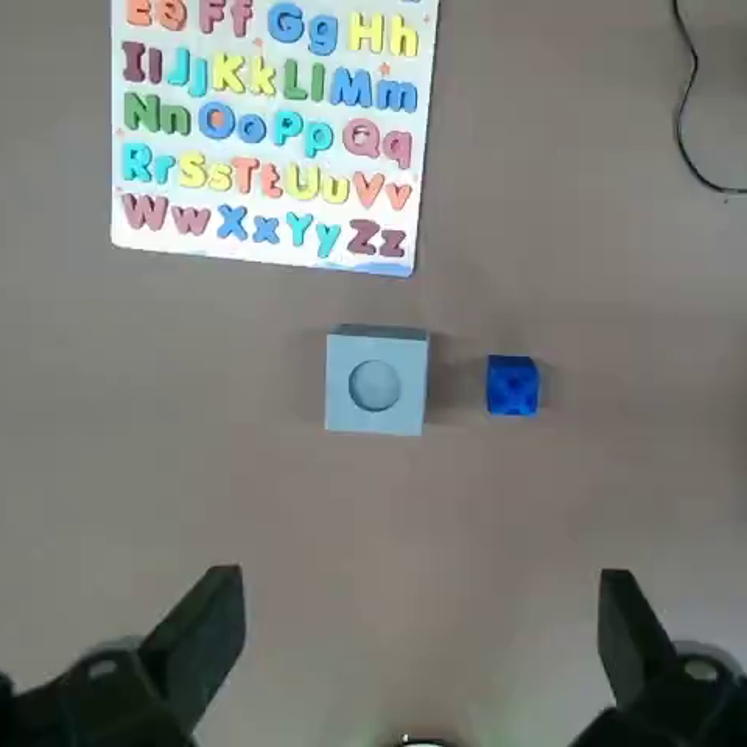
To center the small blue toy seen at <514, 377> on the tool axis, the gripper moves 5.4 centimeters to the right and 0.4 centimeters up.
The z-distance from the camera to the small blue toy seen at <514, 377> is 55.9 centimeters.
